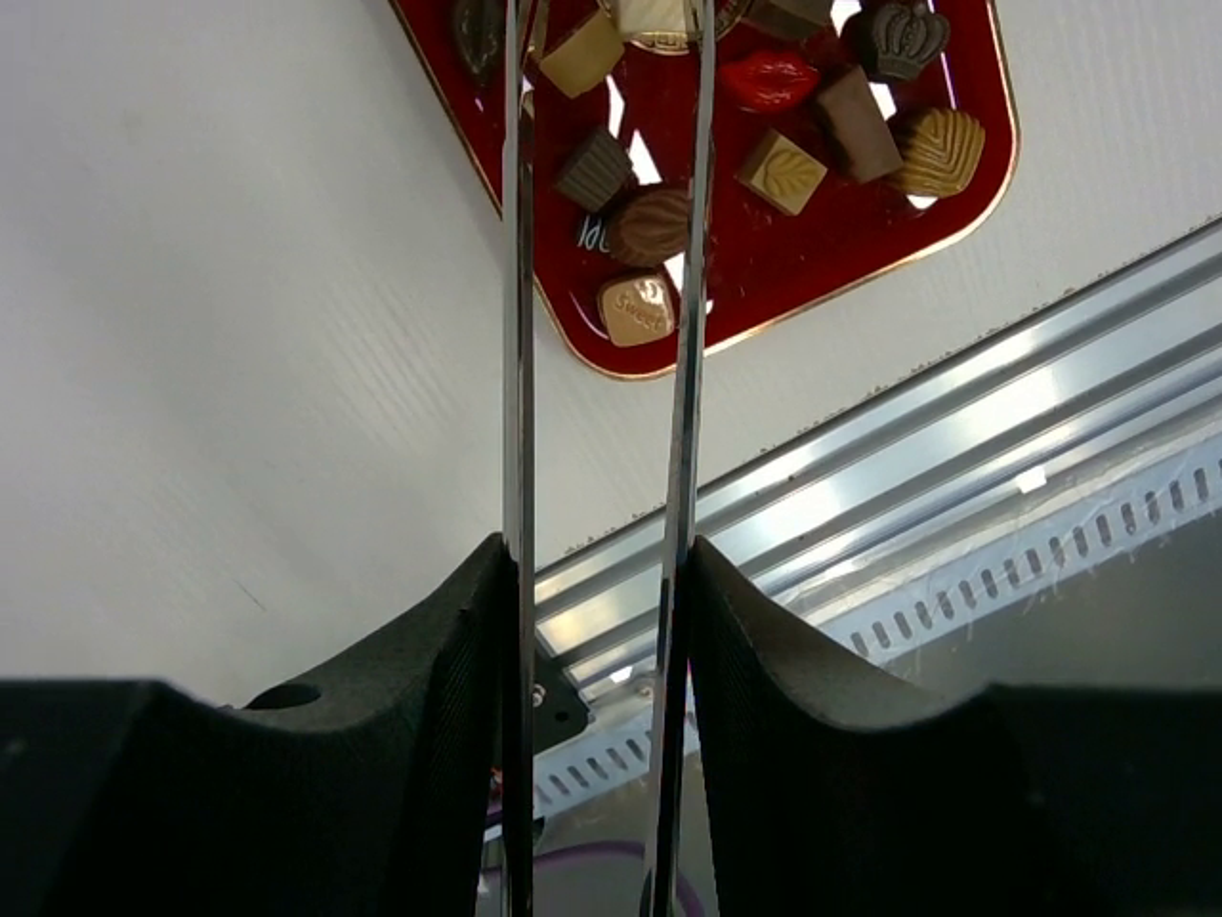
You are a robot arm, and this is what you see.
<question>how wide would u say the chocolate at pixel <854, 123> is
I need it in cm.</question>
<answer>about 1.5 cm</answer>
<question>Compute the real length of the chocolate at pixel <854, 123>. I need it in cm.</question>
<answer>about 3.3 cm</answer>
